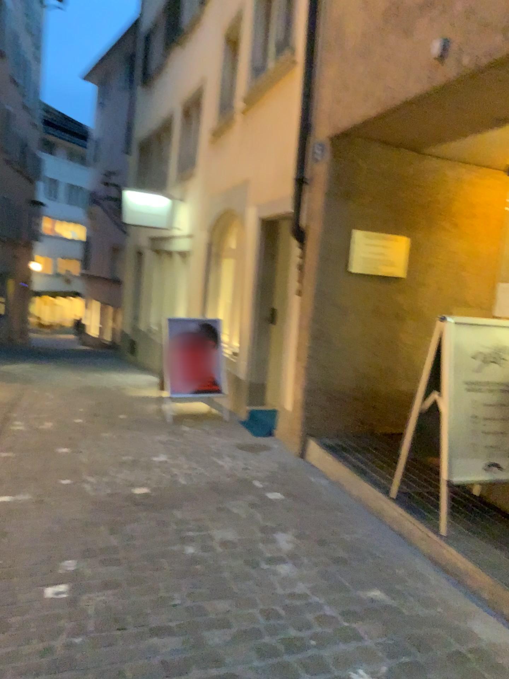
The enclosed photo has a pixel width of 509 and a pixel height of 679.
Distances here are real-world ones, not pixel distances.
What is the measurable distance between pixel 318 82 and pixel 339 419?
8.98ft

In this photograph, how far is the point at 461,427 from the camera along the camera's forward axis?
3086 mm

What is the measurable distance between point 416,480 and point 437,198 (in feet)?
7.85

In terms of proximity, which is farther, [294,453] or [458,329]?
[294,453]

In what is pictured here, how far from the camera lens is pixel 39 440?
15.4 feet

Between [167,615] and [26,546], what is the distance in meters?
0.97

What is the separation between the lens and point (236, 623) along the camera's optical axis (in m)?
2.26

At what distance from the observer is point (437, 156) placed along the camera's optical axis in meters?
4.65

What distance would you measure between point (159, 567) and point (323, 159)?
313 cm

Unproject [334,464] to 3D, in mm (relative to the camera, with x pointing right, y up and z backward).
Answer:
(604, -991, -4254)

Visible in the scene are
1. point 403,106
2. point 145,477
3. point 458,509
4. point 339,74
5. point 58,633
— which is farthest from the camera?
point 339,74

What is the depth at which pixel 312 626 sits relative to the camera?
2.28m

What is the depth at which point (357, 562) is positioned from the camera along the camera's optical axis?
2.83 meters

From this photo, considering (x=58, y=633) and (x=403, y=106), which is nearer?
(x=58, y=633)

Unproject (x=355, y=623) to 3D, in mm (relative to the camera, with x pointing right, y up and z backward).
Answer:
(415, -1188, -2312)

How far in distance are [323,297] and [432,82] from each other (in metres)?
1.78

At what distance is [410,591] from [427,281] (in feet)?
9.44

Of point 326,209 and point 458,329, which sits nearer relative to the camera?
point 458,329

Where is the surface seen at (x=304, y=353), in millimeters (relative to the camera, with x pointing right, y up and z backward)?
(400, -161, -4414)

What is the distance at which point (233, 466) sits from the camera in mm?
4246

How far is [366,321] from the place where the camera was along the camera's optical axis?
4.64 metres

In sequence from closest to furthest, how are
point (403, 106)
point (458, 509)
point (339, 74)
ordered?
point (458, 509)
point (403, 106)
point (339, 74)

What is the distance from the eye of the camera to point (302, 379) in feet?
14.6
